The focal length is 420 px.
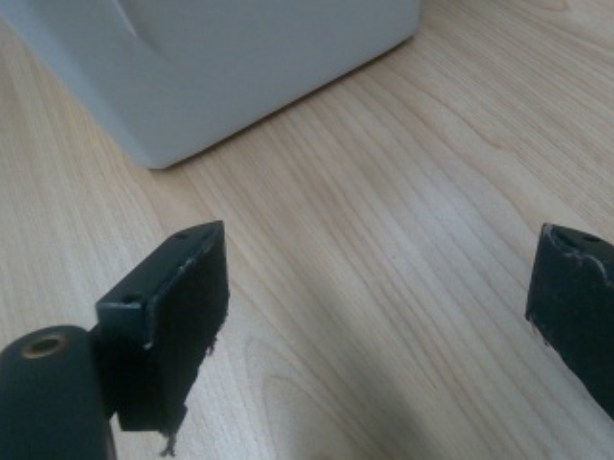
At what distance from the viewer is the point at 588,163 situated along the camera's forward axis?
6.47 inches

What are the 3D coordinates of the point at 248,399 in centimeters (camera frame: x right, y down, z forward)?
(-1.9, 5.7, 14.0)

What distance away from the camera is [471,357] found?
5.35 inches

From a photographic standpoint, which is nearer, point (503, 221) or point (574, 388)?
point (574, 388)

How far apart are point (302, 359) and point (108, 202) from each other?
112 millimetres

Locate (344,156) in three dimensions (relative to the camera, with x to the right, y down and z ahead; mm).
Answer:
(17, -33, 184)

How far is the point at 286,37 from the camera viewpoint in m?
0.17

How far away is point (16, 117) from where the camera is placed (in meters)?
0.23

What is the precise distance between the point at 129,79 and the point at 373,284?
111mm

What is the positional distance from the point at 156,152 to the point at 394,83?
0.376 ft

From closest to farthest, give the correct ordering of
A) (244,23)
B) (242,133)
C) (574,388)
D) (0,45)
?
(574,388) < (244,23) < (242,133) < (0,45)

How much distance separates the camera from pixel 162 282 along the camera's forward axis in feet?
0.23

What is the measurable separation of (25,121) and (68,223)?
0.247ft

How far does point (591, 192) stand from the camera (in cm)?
15.8

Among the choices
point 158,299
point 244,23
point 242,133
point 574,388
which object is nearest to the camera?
point 158,299

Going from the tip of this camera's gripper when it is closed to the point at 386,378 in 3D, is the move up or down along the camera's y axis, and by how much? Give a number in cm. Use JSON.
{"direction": "down", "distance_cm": 4.3}

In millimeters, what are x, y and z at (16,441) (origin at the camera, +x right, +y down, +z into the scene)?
(-32, 24, 48)

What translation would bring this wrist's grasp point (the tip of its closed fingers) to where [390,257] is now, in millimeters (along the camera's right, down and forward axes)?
(15, 4, 46)

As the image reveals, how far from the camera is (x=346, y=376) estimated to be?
13.9 cm

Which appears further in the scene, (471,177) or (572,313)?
(471,177)

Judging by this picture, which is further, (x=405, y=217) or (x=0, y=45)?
(x=0, y=45)

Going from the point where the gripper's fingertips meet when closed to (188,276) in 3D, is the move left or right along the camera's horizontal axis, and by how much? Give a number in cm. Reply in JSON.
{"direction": "left", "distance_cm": 3.9}

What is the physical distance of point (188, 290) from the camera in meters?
0.08

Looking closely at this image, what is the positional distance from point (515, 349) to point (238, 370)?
9.4 cm

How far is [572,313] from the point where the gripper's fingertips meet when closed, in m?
0.05

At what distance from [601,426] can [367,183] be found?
0.382 ft

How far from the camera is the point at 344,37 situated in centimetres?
18.3
